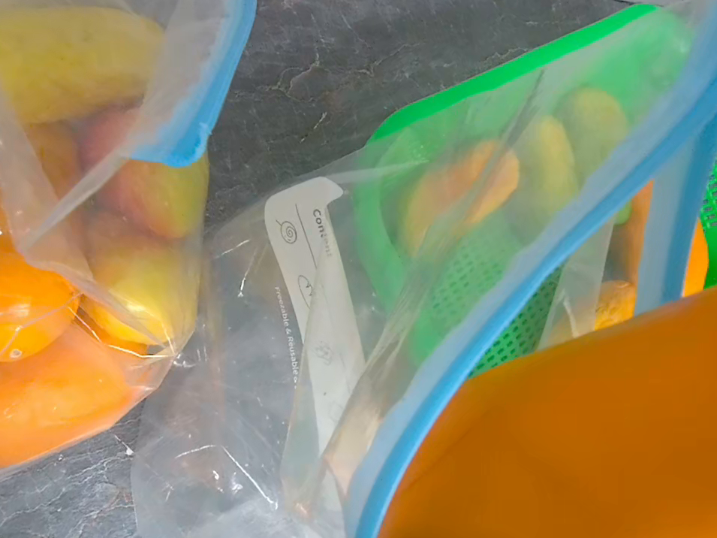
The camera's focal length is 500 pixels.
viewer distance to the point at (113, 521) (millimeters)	300
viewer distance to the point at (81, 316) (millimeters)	237
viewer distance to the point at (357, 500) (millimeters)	94
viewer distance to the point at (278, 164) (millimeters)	386
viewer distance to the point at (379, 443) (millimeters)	96
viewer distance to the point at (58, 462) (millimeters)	296
